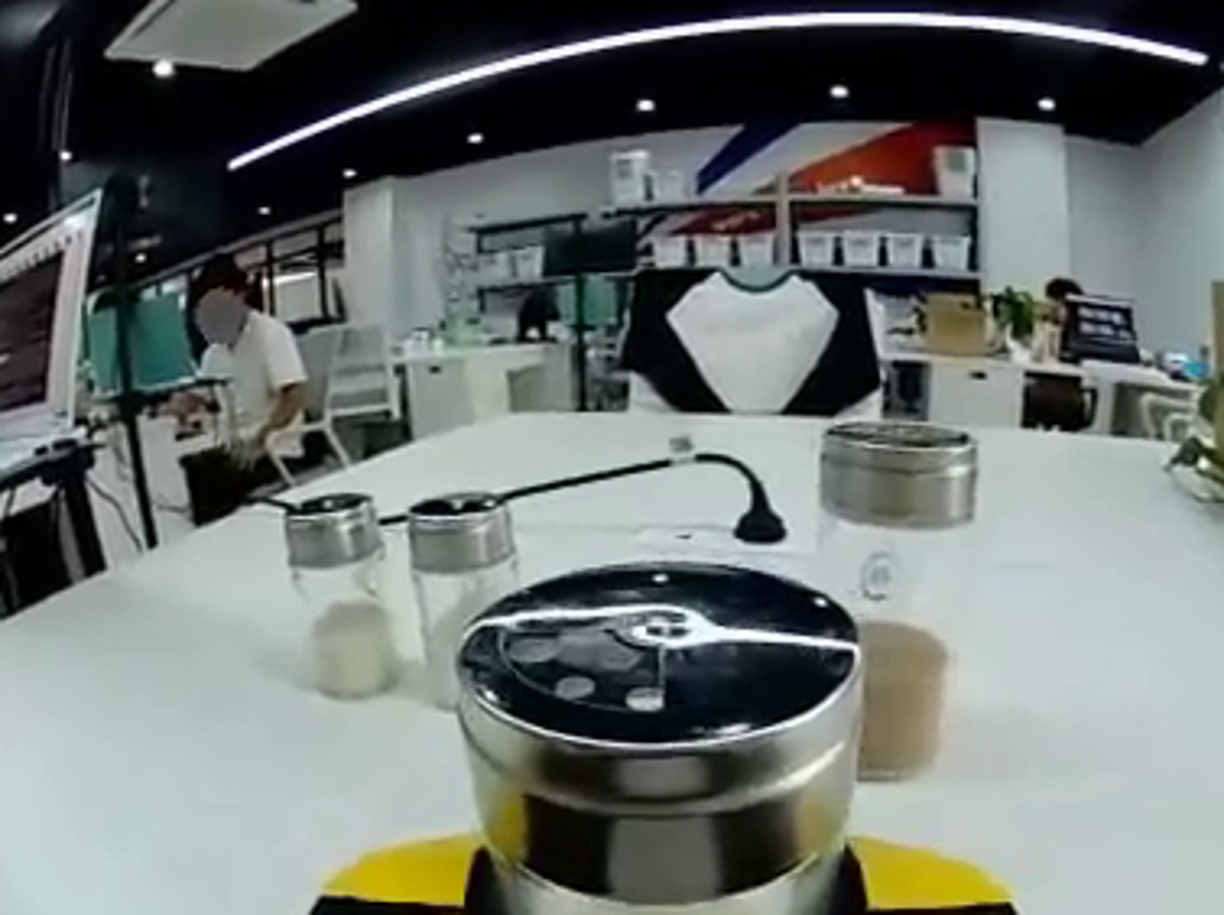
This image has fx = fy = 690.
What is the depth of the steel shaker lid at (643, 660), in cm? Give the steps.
True size ≈ 4.8 cm
Endpoints: (459, 660), (858, 660)
Apparent size = 858 − 459 = 399 px
Distance from the camera = focal length × true size / apparent size = 690 × 4.8 / 399 = 8.3 cm
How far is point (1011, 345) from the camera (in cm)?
263.2
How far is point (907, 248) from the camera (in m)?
4.335
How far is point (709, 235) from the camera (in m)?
4.924
